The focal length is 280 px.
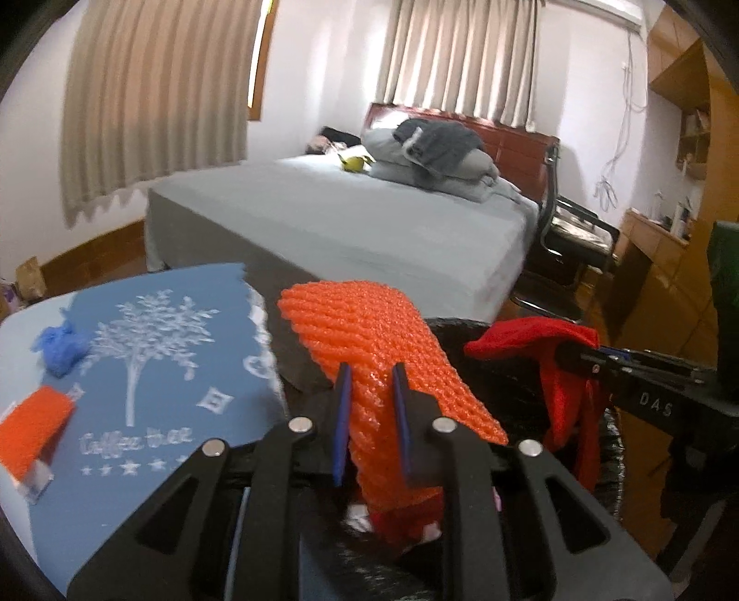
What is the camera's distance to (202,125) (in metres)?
1.518

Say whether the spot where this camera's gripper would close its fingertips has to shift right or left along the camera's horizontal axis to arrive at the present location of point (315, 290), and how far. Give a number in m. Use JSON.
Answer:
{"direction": "left", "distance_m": 0.034}

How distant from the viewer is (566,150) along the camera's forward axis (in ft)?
5.386

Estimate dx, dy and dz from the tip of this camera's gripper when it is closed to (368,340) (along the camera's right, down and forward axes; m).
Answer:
(-0.002, -0.017, 0.005)

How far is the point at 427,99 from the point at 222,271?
2.534 m

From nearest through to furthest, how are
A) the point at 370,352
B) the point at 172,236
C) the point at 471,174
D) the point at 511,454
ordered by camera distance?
the point at 511,454 < the point at 370,352 < the point at 172,236 < the point at 471,174

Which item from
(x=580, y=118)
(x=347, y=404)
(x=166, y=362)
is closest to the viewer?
(x=347, y=404)

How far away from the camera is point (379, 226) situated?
0.766 metres

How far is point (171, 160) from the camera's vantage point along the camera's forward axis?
146.2 cm

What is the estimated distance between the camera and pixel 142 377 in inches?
8.41

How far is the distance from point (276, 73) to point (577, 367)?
9.576 ft

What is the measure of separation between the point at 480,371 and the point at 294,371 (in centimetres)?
56.4

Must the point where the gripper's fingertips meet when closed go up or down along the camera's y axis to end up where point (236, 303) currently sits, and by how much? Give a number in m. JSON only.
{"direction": "up", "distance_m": 0.035}

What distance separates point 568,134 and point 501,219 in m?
1.486

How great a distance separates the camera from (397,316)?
15.9cm

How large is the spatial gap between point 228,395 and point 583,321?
6.108ft

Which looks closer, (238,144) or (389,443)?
(389,443)

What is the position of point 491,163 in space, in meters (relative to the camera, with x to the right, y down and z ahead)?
(0.666, -0.779, 1.347)

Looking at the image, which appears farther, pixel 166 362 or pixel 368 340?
pixel 166 362

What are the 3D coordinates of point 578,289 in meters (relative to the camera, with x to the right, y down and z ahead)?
(1.575, -0.111, 1.752)

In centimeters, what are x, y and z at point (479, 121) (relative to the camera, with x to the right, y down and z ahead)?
(89.9, -152.3, 189.6)

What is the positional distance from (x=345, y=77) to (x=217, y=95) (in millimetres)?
1561

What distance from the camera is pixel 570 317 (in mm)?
1391

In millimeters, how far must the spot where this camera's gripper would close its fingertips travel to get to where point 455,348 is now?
228

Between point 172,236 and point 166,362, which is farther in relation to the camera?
point 172,236

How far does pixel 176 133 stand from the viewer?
1.377m

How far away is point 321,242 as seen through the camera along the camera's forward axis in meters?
0.642
